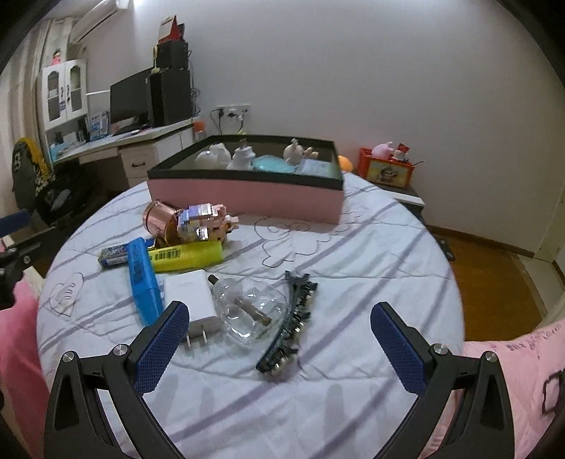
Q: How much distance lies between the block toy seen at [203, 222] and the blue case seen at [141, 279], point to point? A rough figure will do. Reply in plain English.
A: A straight line from the block toy seen at [203, 222] to the blue case seen at [141, 279] would be 8 cm long.
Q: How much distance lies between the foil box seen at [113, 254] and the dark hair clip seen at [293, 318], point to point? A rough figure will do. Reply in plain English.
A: A straight line from the foil box seen at [113, 254] to the dark hair clip seen at [293, 318] would be 20 cm long.
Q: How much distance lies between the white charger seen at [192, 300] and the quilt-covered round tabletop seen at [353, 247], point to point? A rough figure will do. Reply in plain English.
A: A straight line from the white charger seen at [192, 300] to the quilt-covered round tabletop seen at [353, 247] would be 17 cm long.
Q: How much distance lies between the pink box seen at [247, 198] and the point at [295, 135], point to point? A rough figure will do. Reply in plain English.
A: A straight line from the pink box seen at [247, 198] to the point at [295, 135] would be 120 cm long.
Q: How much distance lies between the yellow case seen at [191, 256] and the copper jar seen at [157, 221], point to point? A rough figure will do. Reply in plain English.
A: A straight line from the yellow case seen at [191, 256] to the copper jar seen at [157, 221] would be 6 cm long.
